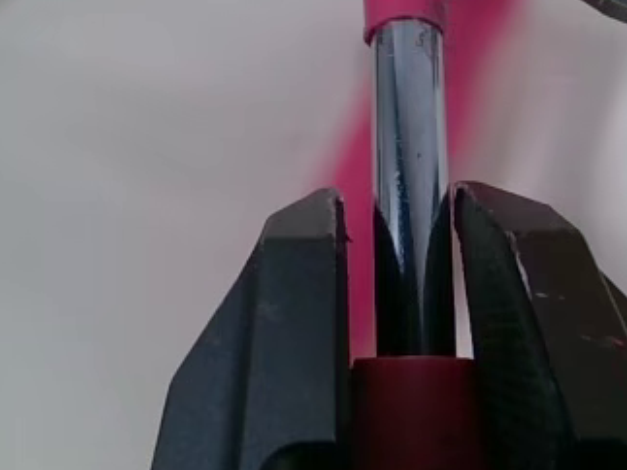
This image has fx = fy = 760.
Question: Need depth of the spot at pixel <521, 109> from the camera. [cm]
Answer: Close to 14.0 centimeters.

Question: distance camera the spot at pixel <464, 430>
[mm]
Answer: 80 millimeters.

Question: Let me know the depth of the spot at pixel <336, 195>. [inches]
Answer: 3.7 inches from the camera.

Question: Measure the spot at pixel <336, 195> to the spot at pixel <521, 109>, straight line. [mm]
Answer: Straight line: 62 millimeters.

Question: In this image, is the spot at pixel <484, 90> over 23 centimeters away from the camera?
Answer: no

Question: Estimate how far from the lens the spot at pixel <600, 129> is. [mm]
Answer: It's roughly 137 millimeters from the lens.

